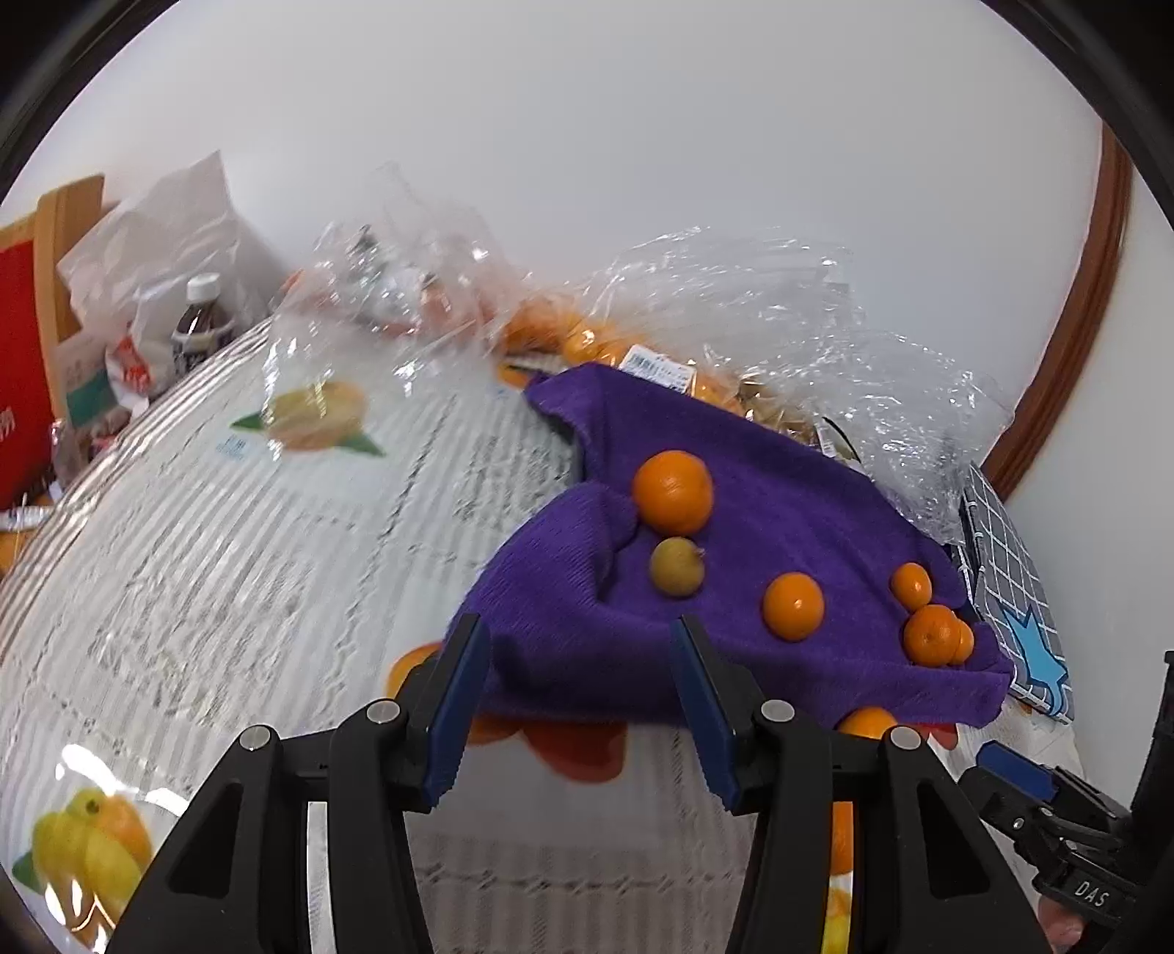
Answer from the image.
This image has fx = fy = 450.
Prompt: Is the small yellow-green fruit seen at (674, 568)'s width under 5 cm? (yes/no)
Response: yes

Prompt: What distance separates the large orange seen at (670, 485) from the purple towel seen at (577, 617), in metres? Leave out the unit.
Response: 0.097

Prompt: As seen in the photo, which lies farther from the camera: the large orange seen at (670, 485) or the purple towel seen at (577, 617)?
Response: large orange

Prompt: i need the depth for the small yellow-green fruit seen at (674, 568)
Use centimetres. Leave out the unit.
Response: 18.7

